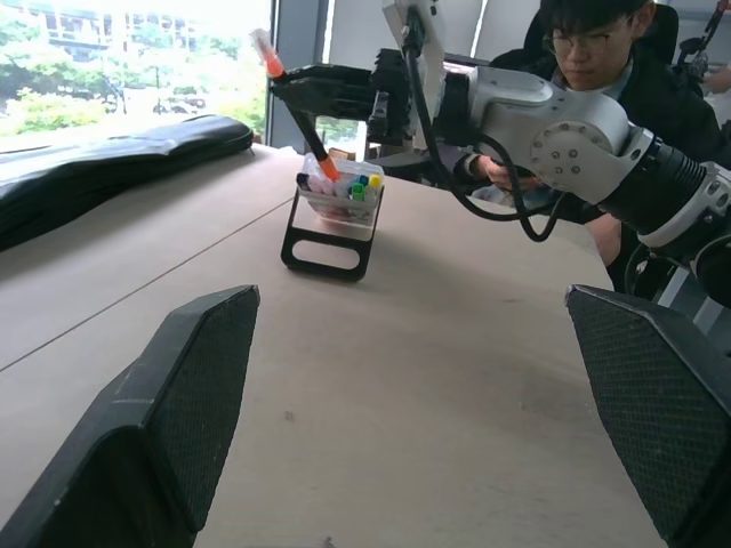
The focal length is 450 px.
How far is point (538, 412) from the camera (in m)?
0.26
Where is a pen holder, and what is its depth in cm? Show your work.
Pixel: (336, 210)
Opposite edges: (289, 217), (373, 236)
Size in pixels = √((373 - 289)² + (236 - 217)²) = 86 px
Real size ≈ 8.0 cm
Depth = focal length × real size / size in pixels = 450 × 8.0 / 86 = 41.9 cm
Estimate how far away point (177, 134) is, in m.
0.58
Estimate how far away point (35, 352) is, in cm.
24.8
